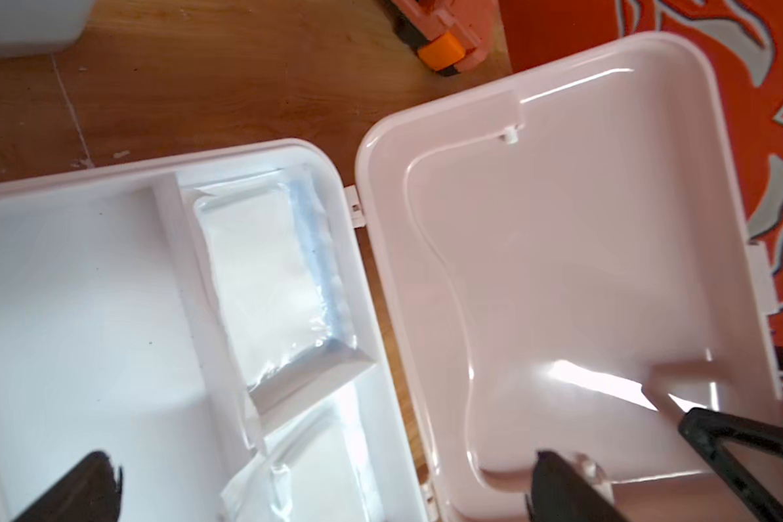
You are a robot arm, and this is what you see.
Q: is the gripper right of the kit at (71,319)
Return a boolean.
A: True
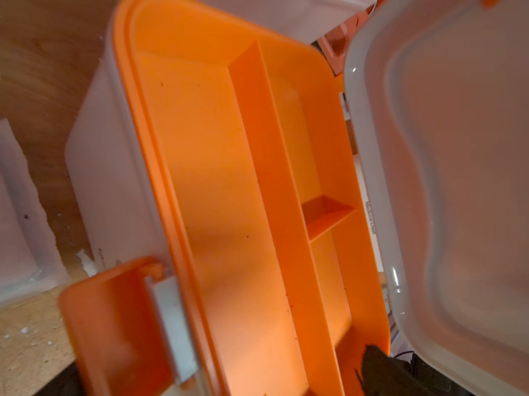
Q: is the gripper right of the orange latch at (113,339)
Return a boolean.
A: True
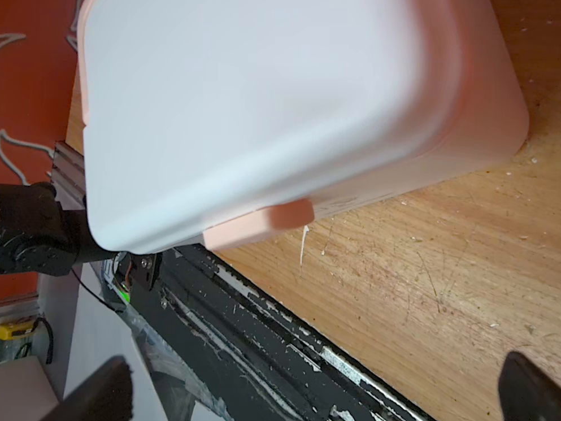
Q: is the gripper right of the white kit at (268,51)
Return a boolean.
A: True
